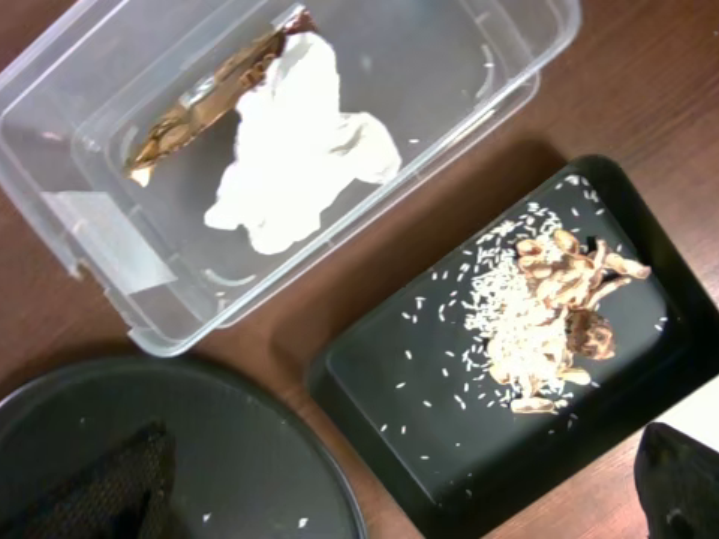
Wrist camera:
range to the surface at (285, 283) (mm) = 388
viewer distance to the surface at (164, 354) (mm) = 294
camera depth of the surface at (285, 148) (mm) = 330
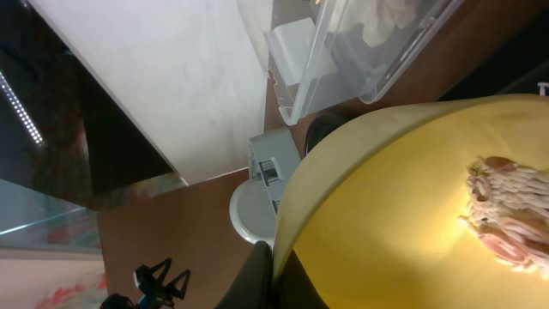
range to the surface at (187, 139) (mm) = 909
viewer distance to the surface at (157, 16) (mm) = 478
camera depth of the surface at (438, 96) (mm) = 224
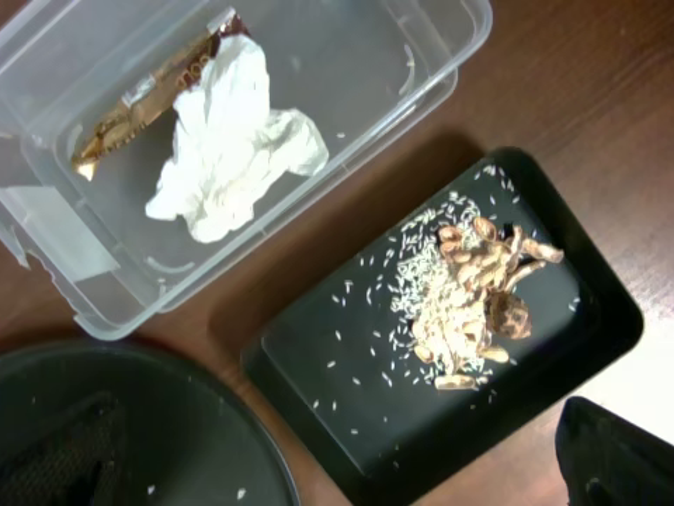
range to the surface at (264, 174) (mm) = 347
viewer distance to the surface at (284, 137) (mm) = 348
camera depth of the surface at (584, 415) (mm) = 85
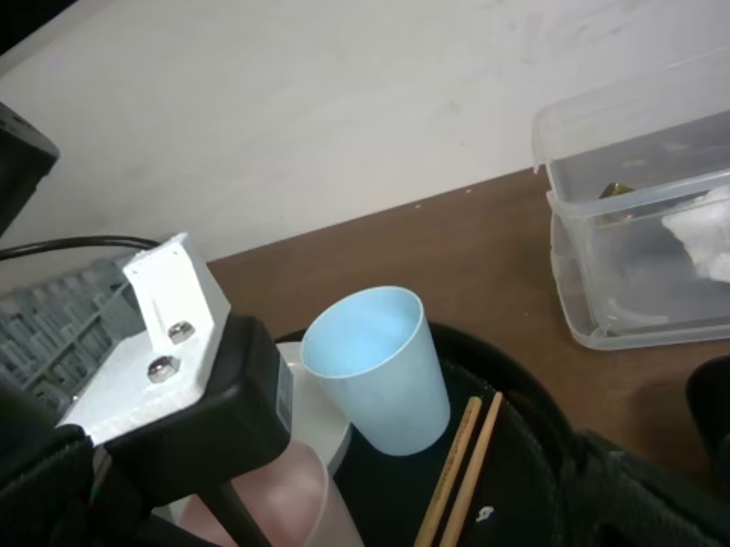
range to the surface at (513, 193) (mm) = 552
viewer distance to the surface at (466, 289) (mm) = 436
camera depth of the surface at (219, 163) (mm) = 661
